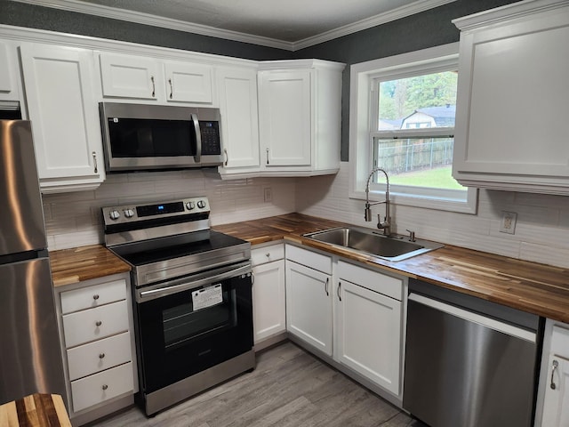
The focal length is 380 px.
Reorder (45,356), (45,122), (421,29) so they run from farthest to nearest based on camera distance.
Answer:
(421,29) → (45,122) → (45,356)

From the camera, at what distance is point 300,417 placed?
2.21 meters

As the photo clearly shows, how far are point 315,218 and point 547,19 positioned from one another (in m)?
2.10

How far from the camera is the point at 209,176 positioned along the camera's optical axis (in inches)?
116

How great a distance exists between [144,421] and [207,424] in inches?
14.9

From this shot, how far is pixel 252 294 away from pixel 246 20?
191 centimetres

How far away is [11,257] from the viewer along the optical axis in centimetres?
161

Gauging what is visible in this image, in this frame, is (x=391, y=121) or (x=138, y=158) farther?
(x=391, y=121)

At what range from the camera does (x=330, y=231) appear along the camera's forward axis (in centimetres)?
287

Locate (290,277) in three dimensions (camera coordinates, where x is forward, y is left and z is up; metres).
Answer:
(2.80, -0.04, -0.47)

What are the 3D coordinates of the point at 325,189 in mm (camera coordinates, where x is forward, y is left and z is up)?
(3232, -351, 207)

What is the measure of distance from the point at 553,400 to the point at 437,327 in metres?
0.51

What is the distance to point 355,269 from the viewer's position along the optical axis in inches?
90.0

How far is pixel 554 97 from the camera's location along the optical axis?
1.60m

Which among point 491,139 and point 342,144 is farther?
point 342,144

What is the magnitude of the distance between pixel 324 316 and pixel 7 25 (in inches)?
96.7

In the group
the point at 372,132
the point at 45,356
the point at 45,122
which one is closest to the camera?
the point at 45,356

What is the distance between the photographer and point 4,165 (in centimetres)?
148

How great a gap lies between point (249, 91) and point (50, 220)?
5.13 feet

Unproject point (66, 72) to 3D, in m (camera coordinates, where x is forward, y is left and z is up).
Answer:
(2.05, 1.18, 0.76)

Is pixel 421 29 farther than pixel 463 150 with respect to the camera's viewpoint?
Yes

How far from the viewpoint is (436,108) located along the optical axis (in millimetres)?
2502

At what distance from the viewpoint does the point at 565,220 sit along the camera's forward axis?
191 cm
